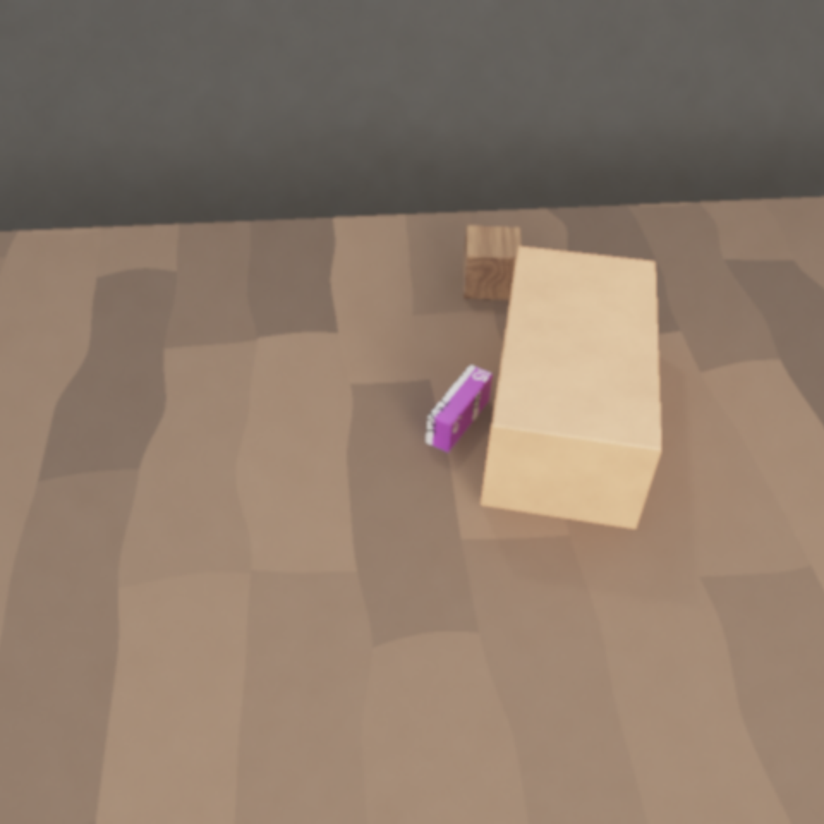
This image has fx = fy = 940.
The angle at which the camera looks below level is 44°.
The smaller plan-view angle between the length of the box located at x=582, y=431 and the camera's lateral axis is 81°.
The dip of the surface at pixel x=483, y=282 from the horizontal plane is 90°.
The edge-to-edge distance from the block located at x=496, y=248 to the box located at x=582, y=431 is 2.6cm.
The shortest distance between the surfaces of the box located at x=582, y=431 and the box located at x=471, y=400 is 0.4cm.
